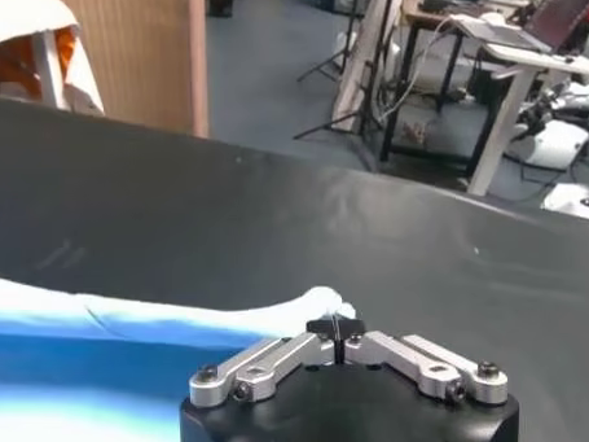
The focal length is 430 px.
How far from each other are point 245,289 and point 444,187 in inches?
77.35

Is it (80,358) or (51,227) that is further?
(51,227)

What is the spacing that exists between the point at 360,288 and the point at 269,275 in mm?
78

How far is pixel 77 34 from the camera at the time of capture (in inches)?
44.66

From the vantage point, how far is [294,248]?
1.295ft

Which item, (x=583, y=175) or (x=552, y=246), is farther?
(x=583, y=175)

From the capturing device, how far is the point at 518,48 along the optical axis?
1.303m

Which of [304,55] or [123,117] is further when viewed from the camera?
[304,55]

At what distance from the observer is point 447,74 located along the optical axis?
10.514ft

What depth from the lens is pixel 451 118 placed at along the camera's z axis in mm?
3071

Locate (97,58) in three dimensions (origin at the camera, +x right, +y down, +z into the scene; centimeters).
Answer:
(-80.4, -66.1, 177.2)

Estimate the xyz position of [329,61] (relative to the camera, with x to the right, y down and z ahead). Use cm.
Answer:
(28.4, -128.5, 344.0)

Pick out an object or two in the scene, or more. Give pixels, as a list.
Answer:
- T-shirt (26, 328)

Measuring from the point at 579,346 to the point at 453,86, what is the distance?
357.0 centimetres

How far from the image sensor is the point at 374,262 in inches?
15.44

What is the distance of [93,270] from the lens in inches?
13.68

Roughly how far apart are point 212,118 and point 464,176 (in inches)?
59.08

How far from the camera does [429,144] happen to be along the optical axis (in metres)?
2.624
